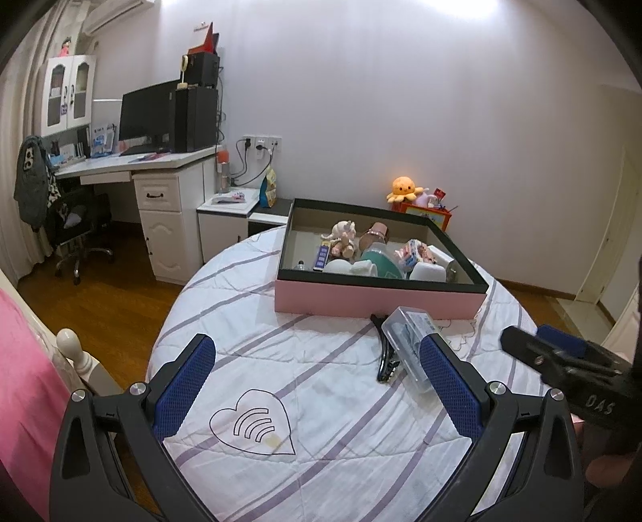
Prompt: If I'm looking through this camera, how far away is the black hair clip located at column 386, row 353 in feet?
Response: 0.8

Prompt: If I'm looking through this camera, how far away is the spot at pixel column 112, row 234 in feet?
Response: 5.4

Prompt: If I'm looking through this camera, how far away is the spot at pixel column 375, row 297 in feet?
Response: 0.9

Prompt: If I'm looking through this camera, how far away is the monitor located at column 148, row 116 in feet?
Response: 3.6

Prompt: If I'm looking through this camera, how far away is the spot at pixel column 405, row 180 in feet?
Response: 4.2

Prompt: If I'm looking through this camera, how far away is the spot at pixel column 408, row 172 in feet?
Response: 4.6

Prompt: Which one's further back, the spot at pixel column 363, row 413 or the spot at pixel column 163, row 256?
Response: spot at pixel column 163, row 256

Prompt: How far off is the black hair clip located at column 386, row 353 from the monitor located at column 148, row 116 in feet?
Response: 5.8

